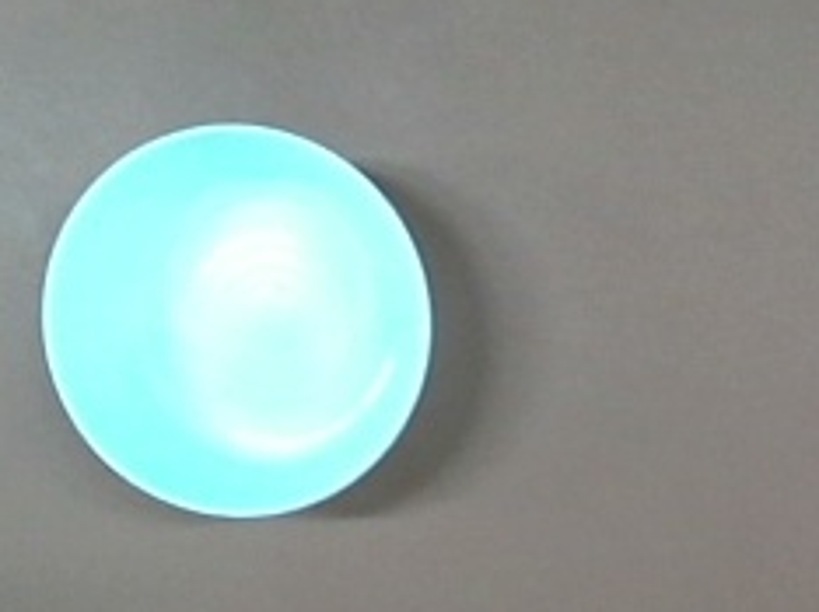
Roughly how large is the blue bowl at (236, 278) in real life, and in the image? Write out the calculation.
Real size ~ 12.2 cm
Opposite edges: (236, 127), (236, 515)
Size in pixels = 515 - 127 = 388 px
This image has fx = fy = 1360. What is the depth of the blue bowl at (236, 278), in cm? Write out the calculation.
Depth = focal length * real size / size in pixels = 1360 * 12.2 / 388 = 42.8 cm
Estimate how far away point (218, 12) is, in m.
0.446
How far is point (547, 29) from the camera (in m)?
0.441
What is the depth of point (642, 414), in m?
0.454
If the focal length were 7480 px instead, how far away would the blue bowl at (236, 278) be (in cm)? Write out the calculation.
Depth = focal length * real size / size in pixels = 7480 * 12.2 / 388 = 235.2 cm
